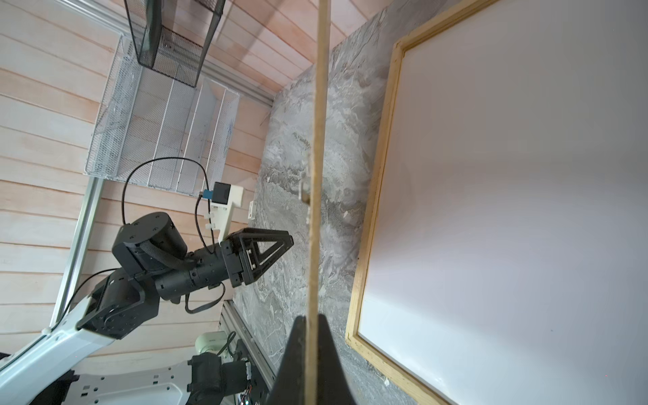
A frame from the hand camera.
est. distance the spot at (130, 75) to the spot at (353, 338) (millimetres):
768
distance camera to the spot at (89, 33) (millimetres):
606
front-most of the spot at (201, 380), the spot at (297, 41):
spot at (201, 380)
more distant of the spot at (540, 227) / the spot at (471, 67):
spot at (471, 67)
estimated depth of the spot at (130, 75) (millimetres):
592
depth of the spot at (353, 338) (millimetres):
323
3D dist the spot at (89, 33) to the spot at (540, 227) (millimetres):
993
